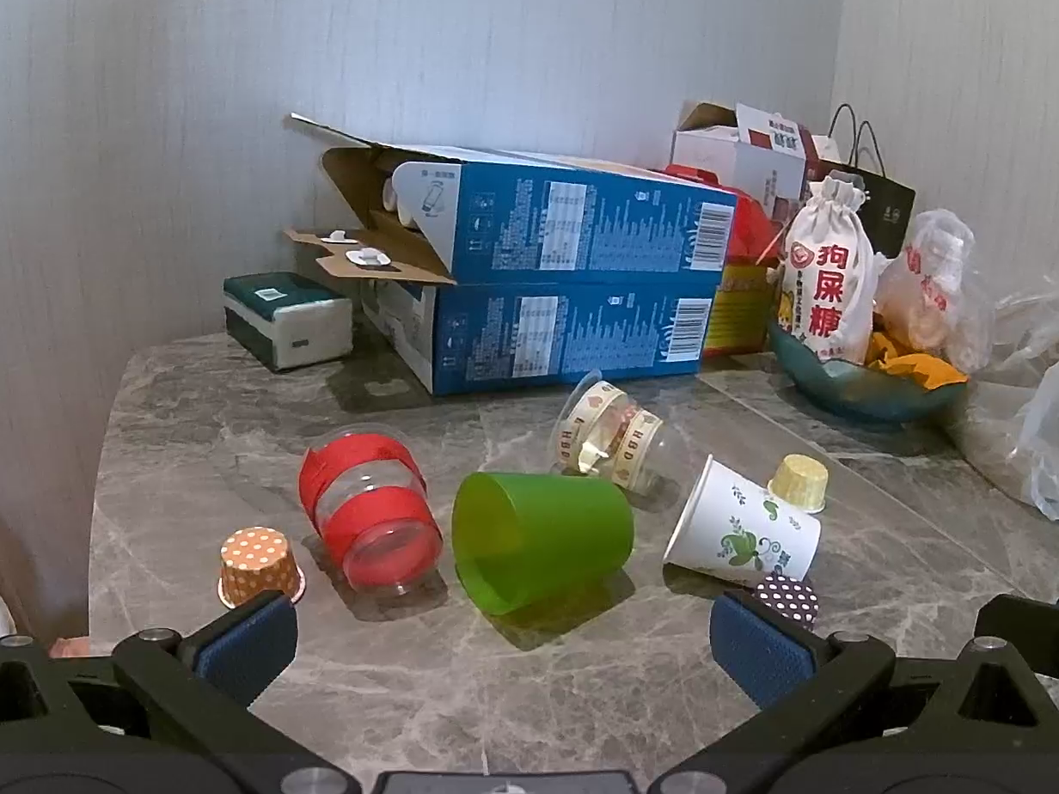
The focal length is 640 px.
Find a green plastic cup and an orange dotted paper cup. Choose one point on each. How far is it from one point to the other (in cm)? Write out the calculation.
Green plastic cup: at (528, 539), depth ~ 28.9 cm
Orange dotted paper cup: at (255, 554), depth ~ 30.1 cm
Offset in the image plane ~ 13.5 cm
Depth offset = 30.1 - 28.9 = 1.2 cm
Straight-line distance = sqrt(offset in the image plane**2 + depth offset**2) = sqrt(13.5**2 + 1.2**2) = 13.6 cm
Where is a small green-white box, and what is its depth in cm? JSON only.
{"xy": [294, 321], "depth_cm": 54.7}
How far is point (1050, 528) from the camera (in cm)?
43.3
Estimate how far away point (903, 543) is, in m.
0.405
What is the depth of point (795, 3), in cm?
77.9
